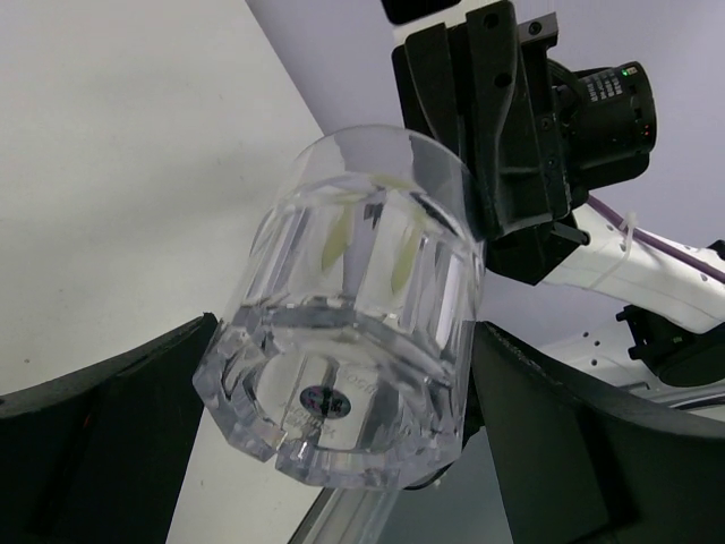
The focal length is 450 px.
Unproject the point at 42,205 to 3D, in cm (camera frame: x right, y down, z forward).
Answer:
(-28.1, -6.1, 38.7)

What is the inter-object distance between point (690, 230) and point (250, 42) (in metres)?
0.776

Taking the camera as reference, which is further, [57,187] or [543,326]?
[543,326]

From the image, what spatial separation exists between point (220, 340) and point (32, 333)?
1.103 feet

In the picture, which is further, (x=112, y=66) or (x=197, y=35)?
(x=197, y=35)

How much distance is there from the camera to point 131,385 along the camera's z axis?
95 millimetres

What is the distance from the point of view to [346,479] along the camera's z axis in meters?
0.116

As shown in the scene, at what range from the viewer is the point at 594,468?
70mm

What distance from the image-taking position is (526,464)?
0.100 m

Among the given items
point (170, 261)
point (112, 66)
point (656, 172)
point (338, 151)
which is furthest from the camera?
point (656, 172)

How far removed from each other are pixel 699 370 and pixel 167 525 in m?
0.489

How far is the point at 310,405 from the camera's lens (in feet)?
0.350

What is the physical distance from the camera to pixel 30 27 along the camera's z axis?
442 mm

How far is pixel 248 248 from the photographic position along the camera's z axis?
56.1cm

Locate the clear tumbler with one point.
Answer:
(351, 340)

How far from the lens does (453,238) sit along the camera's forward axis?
0.406 feet

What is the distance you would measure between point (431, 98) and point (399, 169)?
0.270ft

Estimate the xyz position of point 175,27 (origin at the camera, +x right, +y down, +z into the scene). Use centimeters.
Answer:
(-26.0, -34.6, 61.4)
